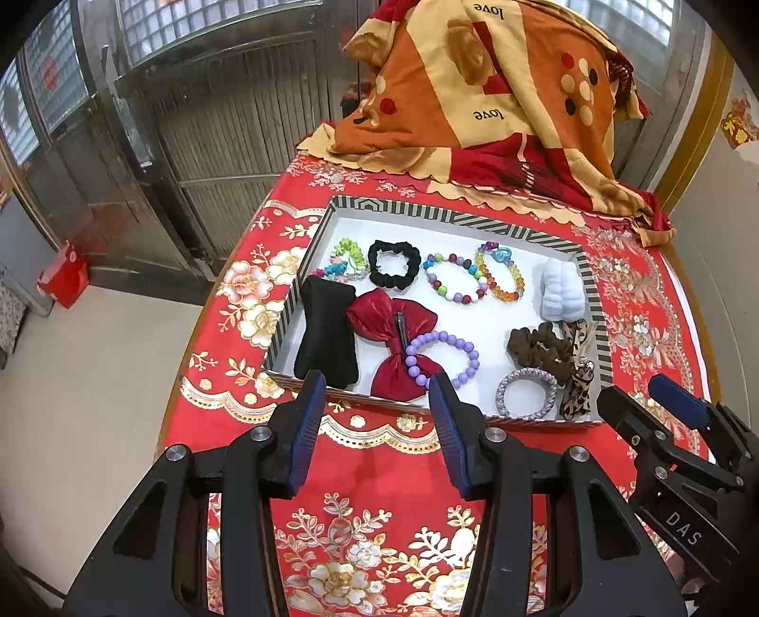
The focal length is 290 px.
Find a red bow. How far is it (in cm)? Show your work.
Pixel: (373, 311)
Edge pixels: (379, 397), (394, 298)
Span in pixels = √((394 - 379)² + (397 - 298)²) = 100 px
True span ≈ 9.2 cm
Depth = focal length × true span / span in pixels = 290 × 9.2 / 100 = 26.7 cm
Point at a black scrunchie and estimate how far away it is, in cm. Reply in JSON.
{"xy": [409, 251], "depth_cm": 32.1}
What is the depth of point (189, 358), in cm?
25.0
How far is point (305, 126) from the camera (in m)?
0.64
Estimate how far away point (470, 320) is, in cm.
29.0
